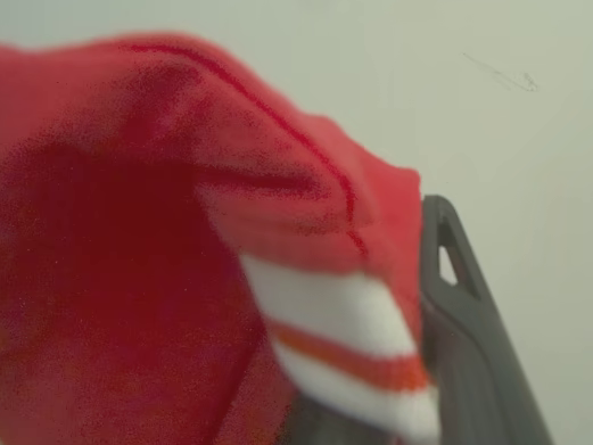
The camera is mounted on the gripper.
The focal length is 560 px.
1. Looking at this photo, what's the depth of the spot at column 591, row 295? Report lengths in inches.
Maybe 21.3in.
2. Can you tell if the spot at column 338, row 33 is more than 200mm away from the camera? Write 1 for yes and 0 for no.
1
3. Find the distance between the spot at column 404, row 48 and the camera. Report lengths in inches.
Depth: 21.2in.
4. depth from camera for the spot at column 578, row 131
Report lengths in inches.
Depth: 20.2in.
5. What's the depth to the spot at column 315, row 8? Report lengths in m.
The spot at column 315, row 8 sits about 0.537m away.
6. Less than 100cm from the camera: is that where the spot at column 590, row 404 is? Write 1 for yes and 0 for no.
1
